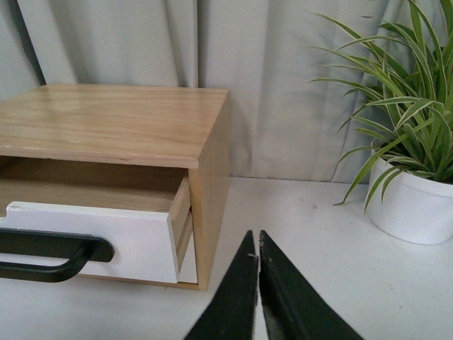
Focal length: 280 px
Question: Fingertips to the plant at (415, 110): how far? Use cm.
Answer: My estimate: 24.4 centimetres.

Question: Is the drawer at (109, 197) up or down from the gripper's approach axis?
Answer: Move the gripper down.

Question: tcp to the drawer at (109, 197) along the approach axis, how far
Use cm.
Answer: Around 21.6 centimetres to go.

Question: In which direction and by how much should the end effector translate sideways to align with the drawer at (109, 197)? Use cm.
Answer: About 15.7 centimetres to the left.

